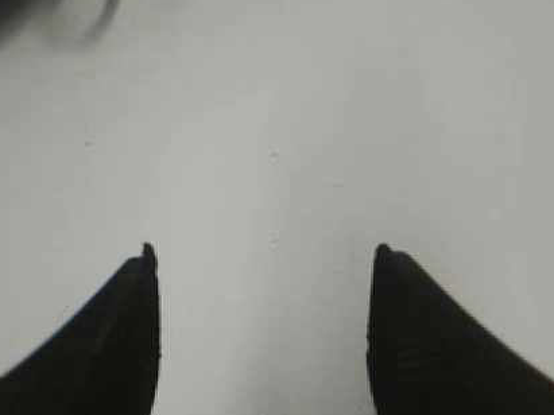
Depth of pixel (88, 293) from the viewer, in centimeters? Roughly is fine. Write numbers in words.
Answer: thirty-five centimetres
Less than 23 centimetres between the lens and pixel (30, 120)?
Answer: nope
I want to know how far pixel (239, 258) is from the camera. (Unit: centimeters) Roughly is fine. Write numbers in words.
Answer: thirty-seven centimetres
